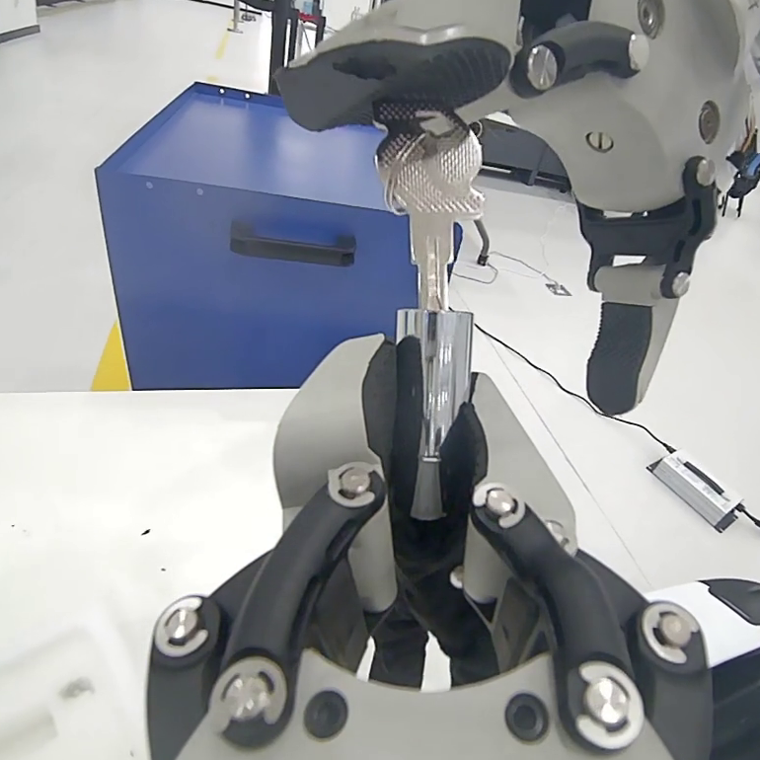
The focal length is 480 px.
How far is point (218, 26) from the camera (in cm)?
585.6
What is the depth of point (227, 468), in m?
0.481
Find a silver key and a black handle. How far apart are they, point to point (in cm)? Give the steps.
Silver key: pixel (428, 156), depth ≈ 11.0 cm
Black handle: pixel (244, 243), depth ≈ 52.2 cm
Difference across the image ≈ 23.1 cm
Depth difference = 52.2 - 11.0 = 41.2 cm
Total distance = sqrt(difference across the image^2 + depth difference^2) = sqrt(23.1^2 + 41.2^2) = 47.2 cm
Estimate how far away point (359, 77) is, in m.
0.095
